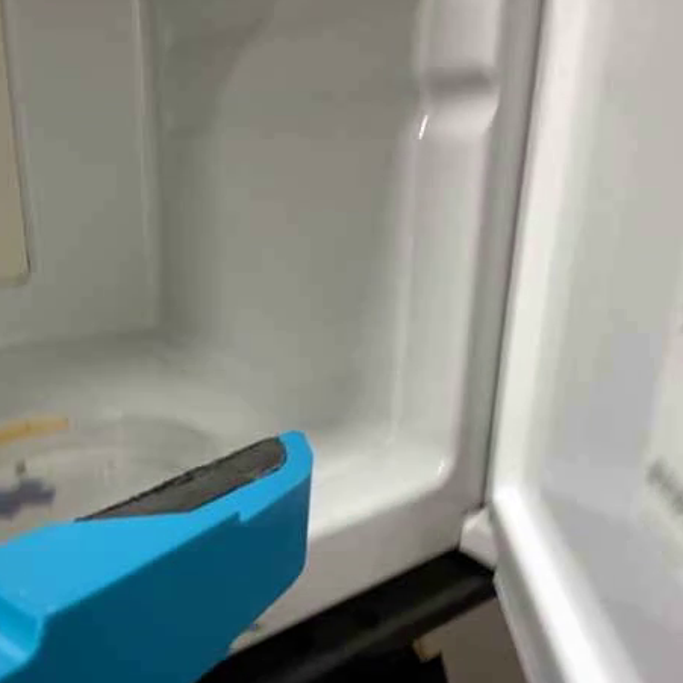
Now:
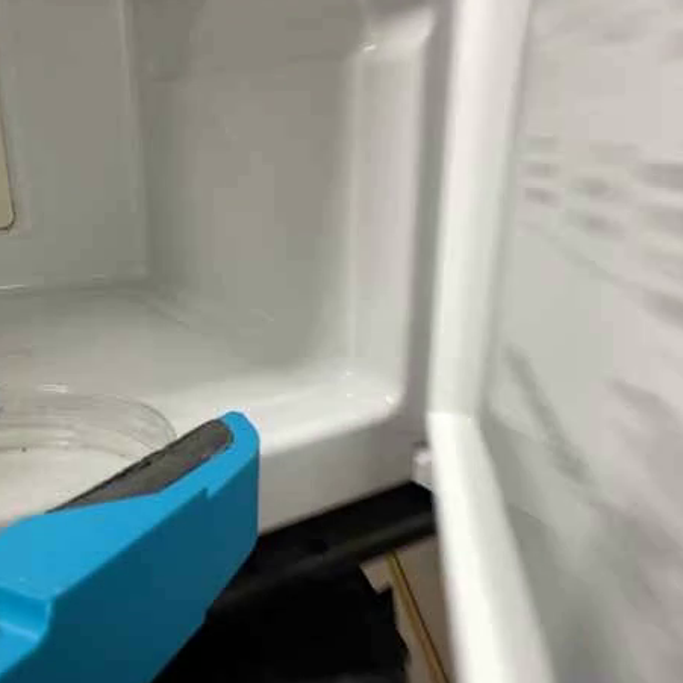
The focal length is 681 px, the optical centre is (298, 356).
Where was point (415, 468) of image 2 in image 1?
[463, 535]
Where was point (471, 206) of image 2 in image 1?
[544, 283]
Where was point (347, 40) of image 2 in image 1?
[399, 112]
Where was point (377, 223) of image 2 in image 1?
[429, 291]
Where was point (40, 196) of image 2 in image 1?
[52, 247]
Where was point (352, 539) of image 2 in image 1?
[405, 612]
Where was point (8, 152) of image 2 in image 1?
[22, 203]
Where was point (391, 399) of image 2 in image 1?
[441, 465]
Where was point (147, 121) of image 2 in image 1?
[164, 174]
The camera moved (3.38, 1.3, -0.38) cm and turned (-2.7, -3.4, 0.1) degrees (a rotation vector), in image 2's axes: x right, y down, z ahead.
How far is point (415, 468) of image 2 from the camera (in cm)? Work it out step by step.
Same point in image 1: (463, 535)
Lens distortion: small
With the camera's turn undone = (463, 535) rotated by (2.7, 3.4, -0.1) degrees = (505, 503)
Disparity in x = 505 - 415 = 90 px
Pixels from centre = 505 - 298 = 207 px
Depth = (focal length * move right - pixels from centre * move ahead) / disparity = (681 * 3.38 - 207 * (-0.38)) / 90 = (2301.78 - (-78.66)) / 90 = 2380.44 / 90 = 26.4 cm
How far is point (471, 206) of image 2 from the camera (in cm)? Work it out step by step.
Same point in image 1: (544, 283)
Lens distortion: small
With the camera's turn undone = (544, 283) rotated by (2.7, 3.4, -0.1) degrees = (592, 248)
Disparity in x = 592 - 471 = 121 px
Pixels from centre = 592 - 298 = 294 px
Depth = (focal length * move right - pixels from centre * move ahead) / disparity = (681 * 3.38 - 294 * (-0.38)) / 121 = (2301.78 - (-111.72)) / 121 = 2413.5 / 121 = 19.9 cm
